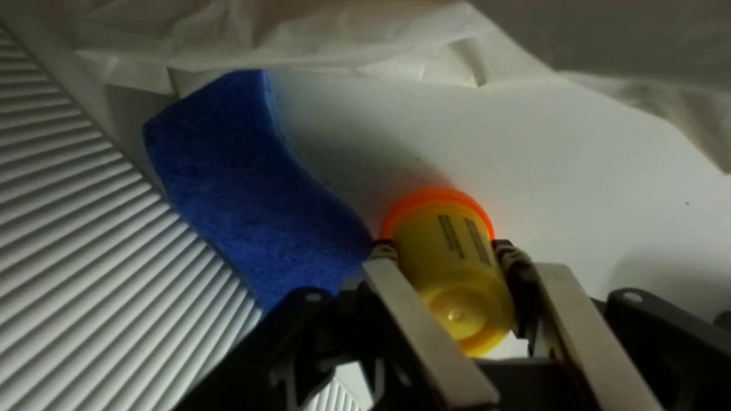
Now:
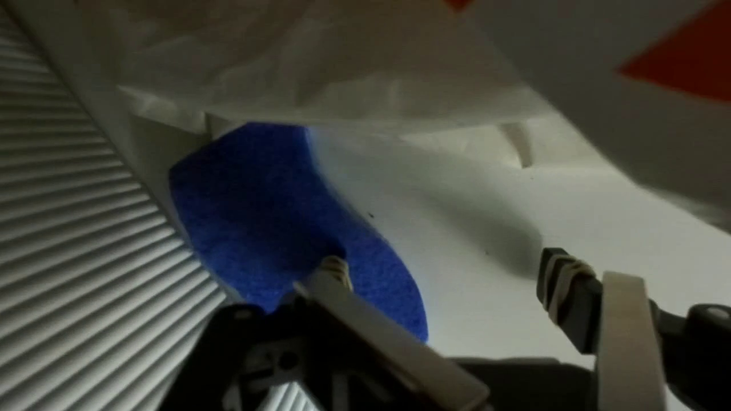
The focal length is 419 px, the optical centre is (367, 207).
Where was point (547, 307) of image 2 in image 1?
moved
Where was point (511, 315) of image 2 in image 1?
hidden
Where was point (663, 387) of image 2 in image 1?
on the gripper
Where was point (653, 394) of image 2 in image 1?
on the gripper
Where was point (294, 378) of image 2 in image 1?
on the gripper
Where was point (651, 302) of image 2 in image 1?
on the gripper
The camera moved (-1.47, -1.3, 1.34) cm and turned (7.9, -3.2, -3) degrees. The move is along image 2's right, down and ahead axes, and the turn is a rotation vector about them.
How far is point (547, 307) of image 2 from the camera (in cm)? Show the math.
Same point in image 1: it moved, so can't triangulate
Depth by eye: about 16.1 cm
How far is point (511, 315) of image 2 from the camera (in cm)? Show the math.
Same point in image 1: hidden, so can't triangulate
Depth by eye: about 17.7 cm
